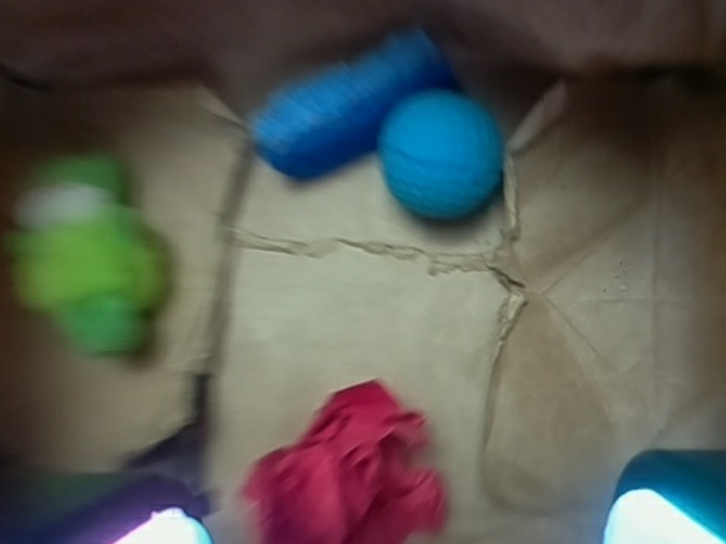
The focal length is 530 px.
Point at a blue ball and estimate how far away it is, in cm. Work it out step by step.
Pixel: (442, 149)
Edge pixels: (441, 91), (441, 219)
Apparent size = 219 - 91 = 128 px
Physical size: about 3.9 cm
Depth = focal length * physical size / apparent size = 530 * 3.9 / 128 = 16.1 cm
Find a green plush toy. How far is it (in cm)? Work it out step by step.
Pixel: (88, 256)
Edge pixels: (15, 259), (163, 253)
Apparent size = sqrt((163 - 15)^2 + (259 - 253)^2) = 148 px
Physical size: about 5.0 cm
Depth = focal length * physical size / apparent size = 530 * 5.0 / 148 = 17.9 cm
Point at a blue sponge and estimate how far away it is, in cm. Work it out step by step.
Pixel: (321, 122)
Edge pixels: (258, 152), (445, 63)
Apparent size = sqrt((445 - 258)^2 + (152 - 63)^2) = 207 px
Physical size: about 6.9 cm
Depth = focal length * physical size / apparent size = 530 * 6.9 / 207 = 17.7 cm
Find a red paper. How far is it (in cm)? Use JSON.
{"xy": [339, 496], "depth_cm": 14.3}
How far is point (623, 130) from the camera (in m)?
0.176
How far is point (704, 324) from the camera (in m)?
0.167
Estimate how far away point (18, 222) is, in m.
0.204
